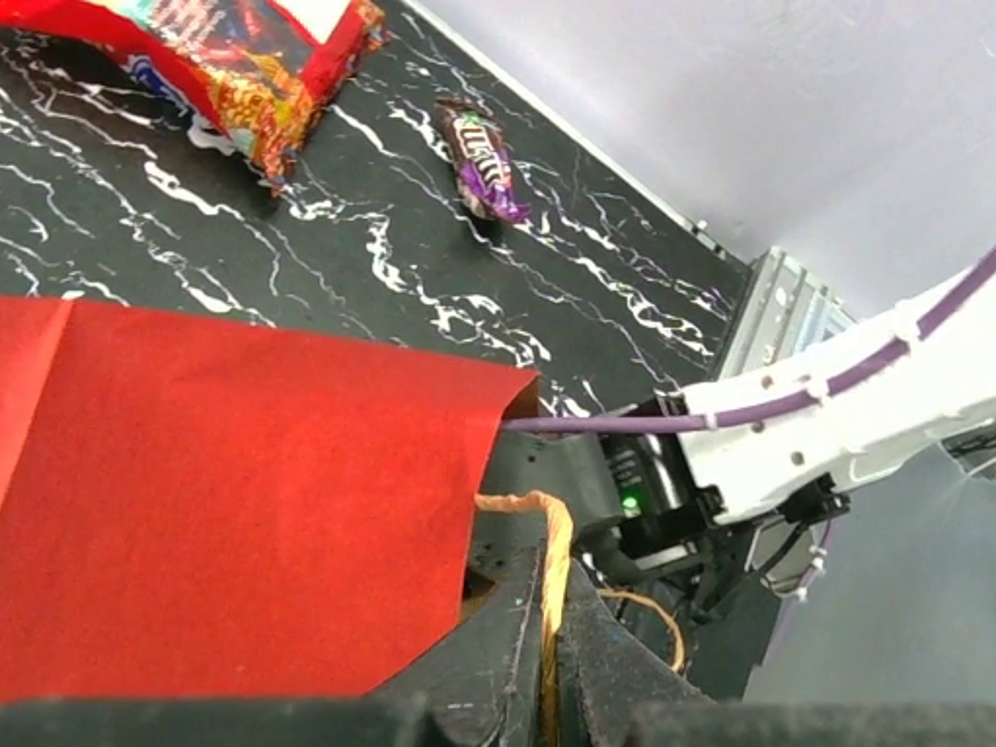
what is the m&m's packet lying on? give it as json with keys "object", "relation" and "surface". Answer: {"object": "m&m's packet", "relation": "on", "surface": "black marbled surface"}
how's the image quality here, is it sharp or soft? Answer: a bit soft and grainy
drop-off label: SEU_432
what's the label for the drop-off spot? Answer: the drop-off label is SEU_432.
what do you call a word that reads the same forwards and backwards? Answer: it's called a palindrome, like 'level'.
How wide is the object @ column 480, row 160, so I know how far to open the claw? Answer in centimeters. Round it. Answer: Approximately 5 centimeters.
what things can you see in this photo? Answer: there's a red paper bag with a twisted tan handle, a small m&m's packet, a shiny red and orange snack bag, a black marbled surface, and a white robot arm with a purple cable.
